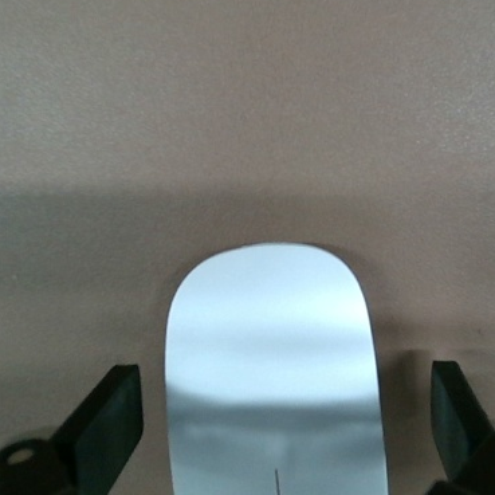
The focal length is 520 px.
Q1. The mouse at pixel column 271, row 376 sideways from the fingers: how far?
A1. 0.3cm left

